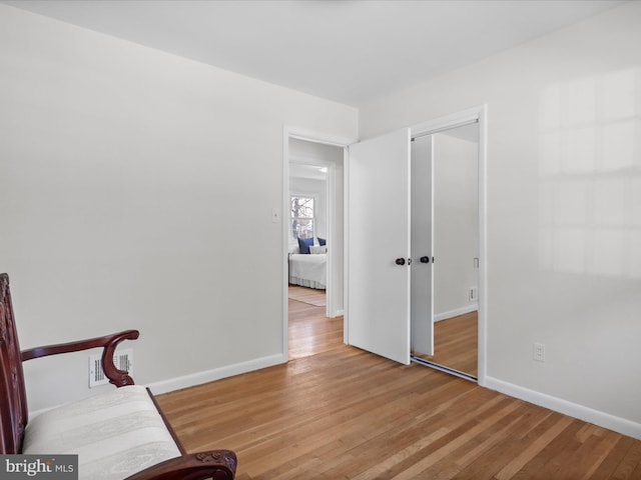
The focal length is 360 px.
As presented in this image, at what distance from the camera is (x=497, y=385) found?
2678mm

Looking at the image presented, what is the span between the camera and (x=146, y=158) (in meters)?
2.57

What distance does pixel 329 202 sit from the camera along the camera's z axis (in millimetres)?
5027

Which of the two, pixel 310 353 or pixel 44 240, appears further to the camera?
pixel 310 353

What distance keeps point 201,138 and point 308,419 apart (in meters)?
2.17

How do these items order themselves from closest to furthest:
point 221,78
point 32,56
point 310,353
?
point 32,56, point 221,78, point 310,353

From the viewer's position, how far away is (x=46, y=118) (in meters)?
2.22

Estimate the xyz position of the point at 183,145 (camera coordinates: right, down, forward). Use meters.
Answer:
(-1.03, -0.71, 2.72)

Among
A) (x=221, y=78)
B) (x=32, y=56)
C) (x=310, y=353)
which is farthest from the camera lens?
(x=310, y=353)

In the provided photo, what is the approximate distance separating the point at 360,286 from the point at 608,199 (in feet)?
7.02

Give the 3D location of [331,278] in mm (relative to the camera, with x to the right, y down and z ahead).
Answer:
(143, 523, 4891)

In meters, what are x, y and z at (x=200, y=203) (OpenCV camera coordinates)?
(-0.93, -0.28, 2.80)

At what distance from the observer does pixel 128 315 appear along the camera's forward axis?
251 centimetres

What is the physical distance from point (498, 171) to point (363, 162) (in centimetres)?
132

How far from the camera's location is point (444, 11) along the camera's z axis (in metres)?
2.12

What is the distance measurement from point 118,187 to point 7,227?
0.64 m

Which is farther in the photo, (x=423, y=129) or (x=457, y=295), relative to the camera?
(x=457, y=295)

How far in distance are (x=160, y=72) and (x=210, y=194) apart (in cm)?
94

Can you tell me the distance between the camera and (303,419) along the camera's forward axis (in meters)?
2.28

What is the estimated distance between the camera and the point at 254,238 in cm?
310

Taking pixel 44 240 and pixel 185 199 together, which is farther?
pixel 185 199

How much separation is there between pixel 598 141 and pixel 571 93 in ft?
1.20

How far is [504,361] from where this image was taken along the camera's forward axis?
2654 mm
